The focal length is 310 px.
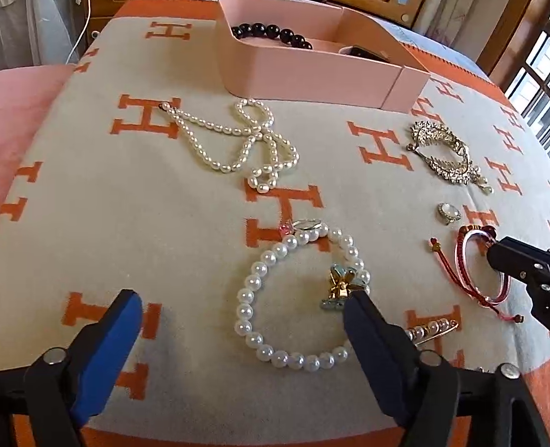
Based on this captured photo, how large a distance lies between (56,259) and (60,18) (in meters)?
1.131

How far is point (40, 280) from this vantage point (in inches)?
4.59

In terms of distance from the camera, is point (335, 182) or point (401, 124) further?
point (401, 124)

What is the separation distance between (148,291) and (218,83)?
0.169m

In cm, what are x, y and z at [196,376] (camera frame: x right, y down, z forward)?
(-3.2, 6.6, 11.7)

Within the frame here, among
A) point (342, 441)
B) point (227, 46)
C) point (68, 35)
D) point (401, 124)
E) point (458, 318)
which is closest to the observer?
point (342, 441)

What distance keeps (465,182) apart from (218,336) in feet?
0.755

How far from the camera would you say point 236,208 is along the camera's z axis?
6.51 inches

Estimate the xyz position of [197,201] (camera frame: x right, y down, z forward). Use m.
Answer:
(-0.042, -0.012, 0.162)

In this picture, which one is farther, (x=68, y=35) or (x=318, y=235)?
(x=68, y=35)

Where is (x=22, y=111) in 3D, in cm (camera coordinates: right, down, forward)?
(-36.8, -16.5, 31.8)

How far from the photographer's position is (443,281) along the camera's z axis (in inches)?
6.79

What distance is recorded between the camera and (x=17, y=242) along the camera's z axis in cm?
12.1

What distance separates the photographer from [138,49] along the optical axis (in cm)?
23.2

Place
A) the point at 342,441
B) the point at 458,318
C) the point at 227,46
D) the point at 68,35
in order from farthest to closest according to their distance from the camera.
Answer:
the point at 68,35 > the point at 227,46 > the point at 458,318 > the point at 342,441

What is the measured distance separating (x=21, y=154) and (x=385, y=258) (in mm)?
412

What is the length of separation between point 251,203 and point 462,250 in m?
0.148

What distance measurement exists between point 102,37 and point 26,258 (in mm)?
244

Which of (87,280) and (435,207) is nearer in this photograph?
(87,280)

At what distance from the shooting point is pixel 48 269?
121 mm

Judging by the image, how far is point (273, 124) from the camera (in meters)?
0.209

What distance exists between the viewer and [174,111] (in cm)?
19.2

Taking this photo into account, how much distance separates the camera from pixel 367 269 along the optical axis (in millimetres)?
164
